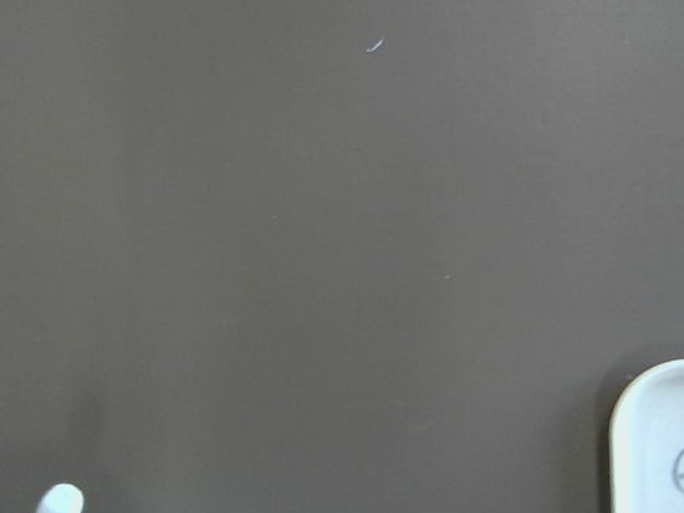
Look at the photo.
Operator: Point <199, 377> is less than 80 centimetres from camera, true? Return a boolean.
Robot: True
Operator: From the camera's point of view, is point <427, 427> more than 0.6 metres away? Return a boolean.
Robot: False
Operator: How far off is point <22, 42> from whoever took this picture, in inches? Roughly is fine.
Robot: 15 inches
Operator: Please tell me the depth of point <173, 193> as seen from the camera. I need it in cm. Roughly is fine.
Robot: 36 centimetres
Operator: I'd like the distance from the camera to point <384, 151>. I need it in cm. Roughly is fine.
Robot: 34 centimetres
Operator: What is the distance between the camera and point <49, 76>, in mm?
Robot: 376 millimetres
